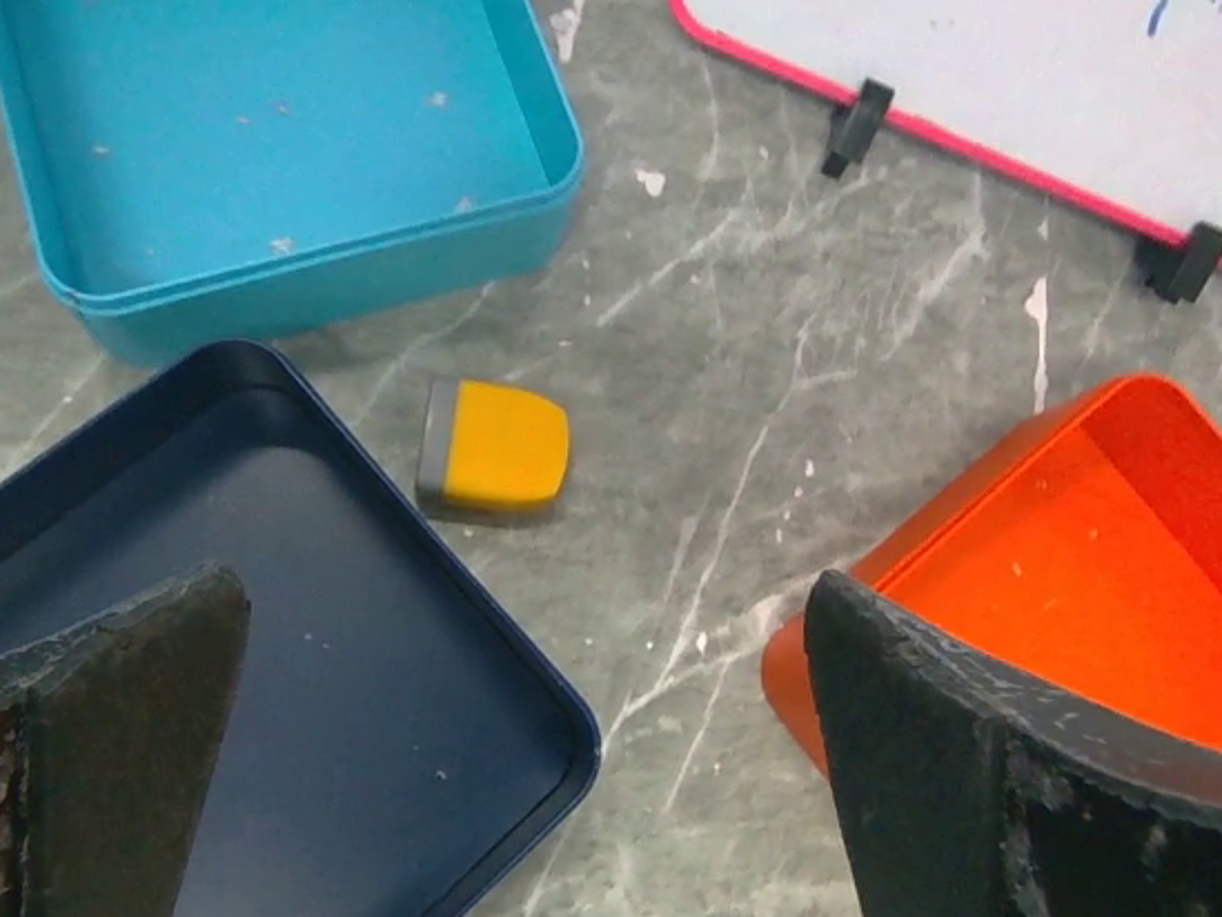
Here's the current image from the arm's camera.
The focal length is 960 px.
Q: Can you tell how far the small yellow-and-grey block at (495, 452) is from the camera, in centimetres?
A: Around 34.0 centimetres.
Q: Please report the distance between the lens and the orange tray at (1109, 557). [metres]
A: That's 0.391 metres.
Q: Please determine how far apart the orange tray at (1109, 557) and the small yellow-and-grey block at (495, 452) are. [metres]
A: It comes to 0.256 metres.
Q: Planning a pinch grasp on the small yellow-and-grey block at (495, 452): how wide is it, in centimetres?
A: Somewhere near 5.2 centimetres.
